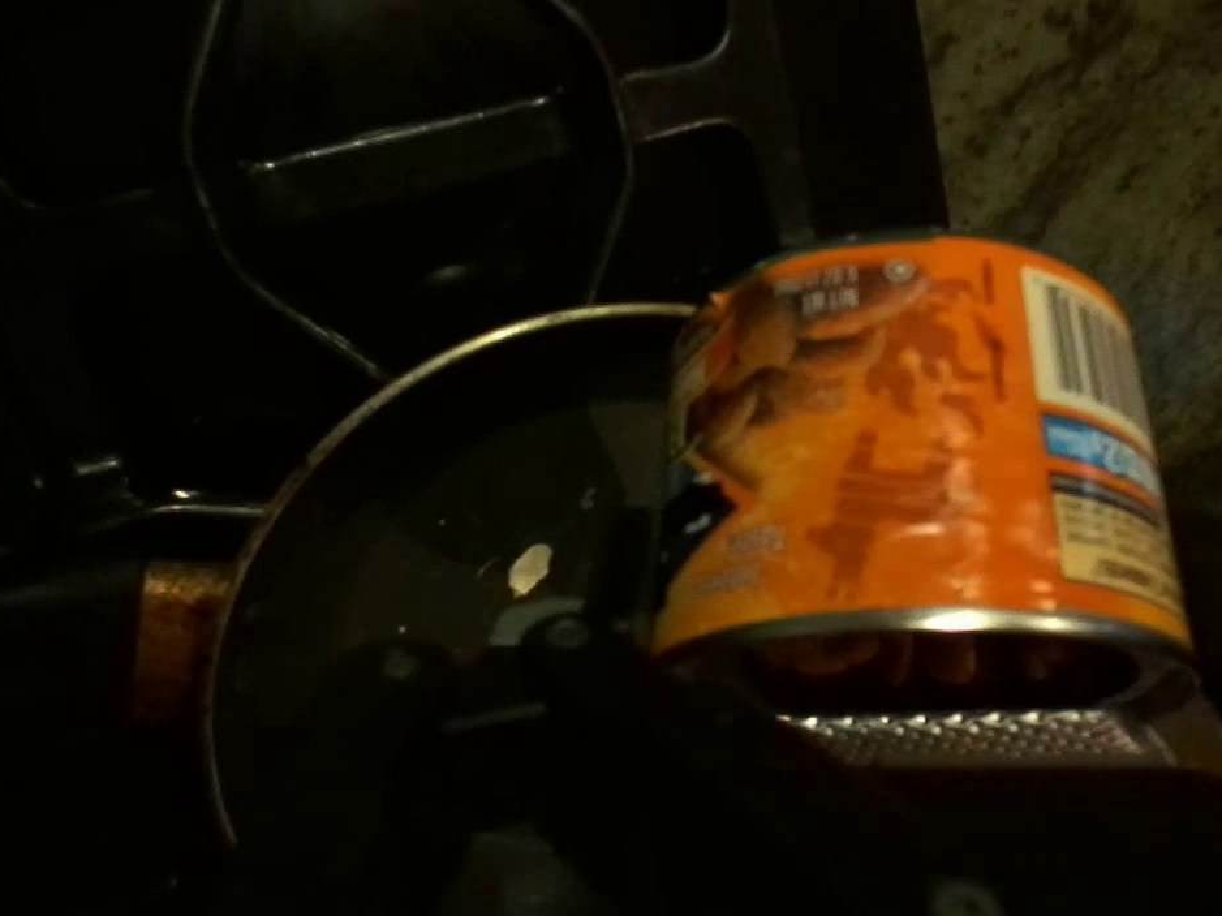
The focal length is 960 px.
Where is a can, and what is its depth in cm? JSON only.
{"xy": [917, 533], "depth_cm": 12.3}
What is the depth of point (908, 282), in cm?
13.7
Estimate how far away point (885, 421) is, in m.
0.130
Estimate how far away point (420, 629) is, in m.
0.262
